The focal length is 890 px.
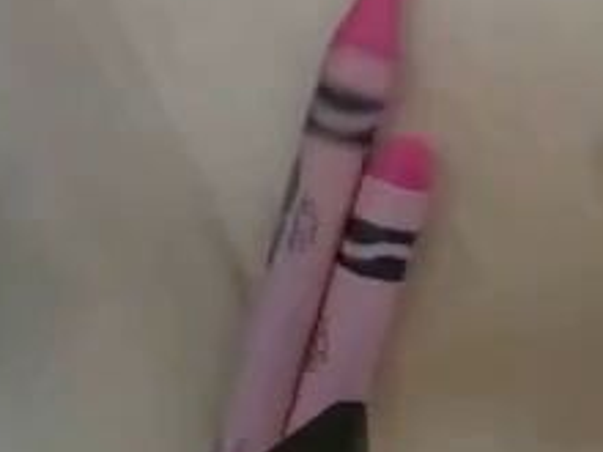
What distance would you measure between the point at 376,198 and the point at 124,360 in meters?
0.042

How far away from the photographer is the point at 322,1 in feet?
0.362

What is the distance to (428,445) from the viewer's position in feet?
0.371

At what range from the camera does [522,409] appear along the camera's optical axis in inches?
4.32

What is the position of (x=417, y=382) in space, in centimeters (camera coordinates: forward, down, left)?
(11.2, 2.0, -1.5)

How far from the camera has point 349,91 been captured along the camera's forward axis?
0.107 m

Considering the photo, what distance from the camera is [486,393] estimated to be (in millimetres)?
111

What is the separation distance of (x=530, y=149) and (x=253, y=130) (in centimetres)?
3.5

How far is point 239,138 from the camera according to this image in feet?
0.376

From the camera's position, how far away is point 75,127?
12.0cm

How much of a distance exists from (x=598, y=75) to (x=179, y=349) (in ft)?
0.210

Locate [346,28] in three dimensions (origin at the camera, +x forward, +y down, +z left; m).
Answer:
(0.107, -0.023, -0.006)

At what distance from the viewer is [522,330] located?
0.109 meters

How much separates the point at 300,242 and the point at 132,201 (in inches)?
0.92

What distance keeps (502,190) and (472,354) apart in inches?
0.84

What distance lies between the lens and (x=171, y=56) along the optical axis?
0.116 m

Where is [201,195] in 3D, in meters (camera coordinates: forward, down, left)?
(0.117, -0.004, 0.012)

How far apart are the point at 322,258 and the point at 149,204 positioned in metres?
0.025
